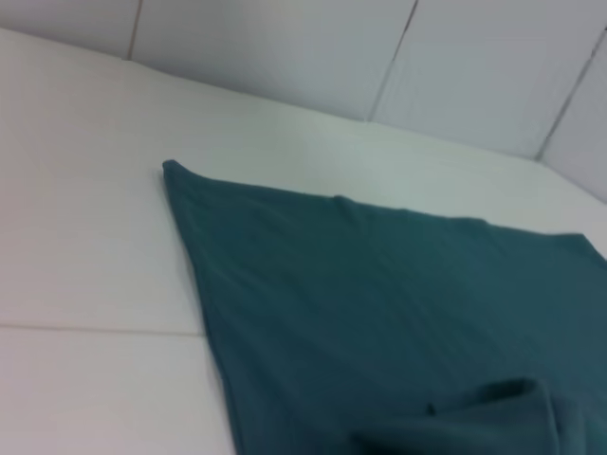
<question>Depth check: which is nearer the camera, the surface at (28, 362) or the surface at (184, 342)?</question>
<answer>the surface at (28, 362)</answer>
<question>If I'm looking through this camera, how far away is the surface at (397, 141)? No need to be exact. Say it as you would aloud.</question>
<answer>nine hundred ten millimetres</answer>
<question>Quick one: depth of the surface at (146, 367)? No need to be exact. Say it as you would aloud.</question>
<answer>two hundred ninety-nine millimetres</answer>
